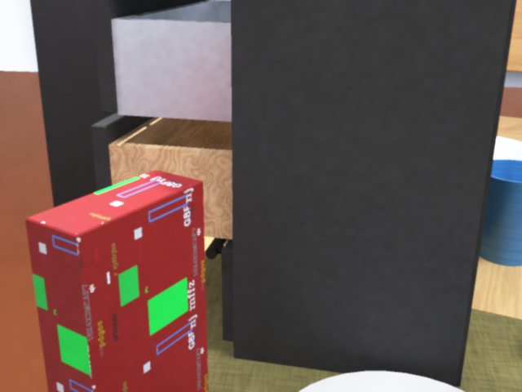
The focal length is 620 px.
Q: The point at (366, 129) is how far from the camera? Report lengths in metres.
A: 0.405m
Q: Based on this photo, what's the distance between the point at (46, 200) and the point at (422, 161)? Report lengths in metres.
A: 2.346m
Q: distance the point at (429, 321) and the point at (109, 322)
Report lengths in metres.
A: 0.234m
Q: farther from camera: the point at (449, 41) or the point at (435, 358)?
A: The point at (435, 358)
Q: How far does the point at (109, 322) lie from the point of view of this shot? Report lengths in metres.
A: 0.318m
